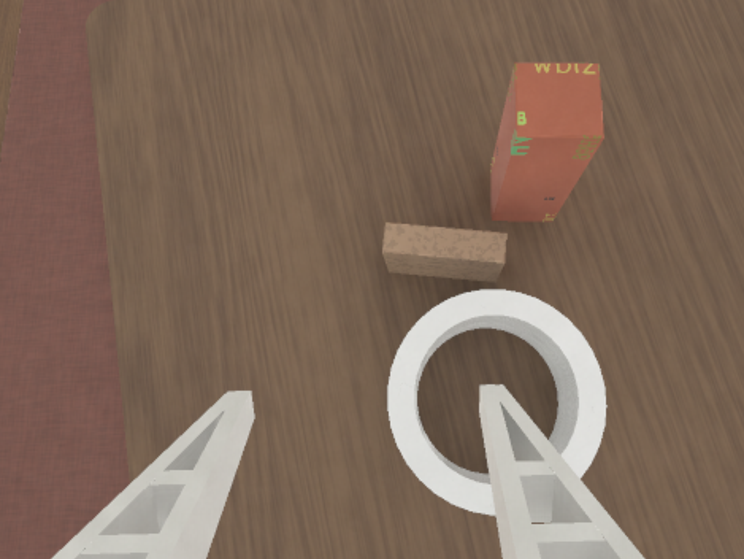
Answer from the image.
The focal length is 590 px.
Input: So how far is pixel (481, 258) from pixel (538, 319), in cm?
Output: 4.1 centimeters.
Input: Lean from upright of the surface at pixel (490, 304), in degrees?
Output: 90°.
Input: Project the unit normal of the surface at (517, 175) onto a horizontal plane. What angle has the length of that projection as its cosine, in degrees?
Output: 0°.
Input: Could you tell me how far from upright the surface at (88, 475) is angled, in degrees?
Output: 90°.
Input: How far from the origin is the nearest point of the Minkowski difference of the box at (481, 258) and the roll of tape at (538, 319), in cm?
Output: 1.4 centimeters.
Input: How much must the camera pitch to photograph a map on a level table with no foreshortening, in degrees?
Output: 14°.
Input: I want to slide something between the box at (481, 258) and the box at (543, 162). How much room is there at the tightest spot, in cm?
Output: 2.1 centimeters.
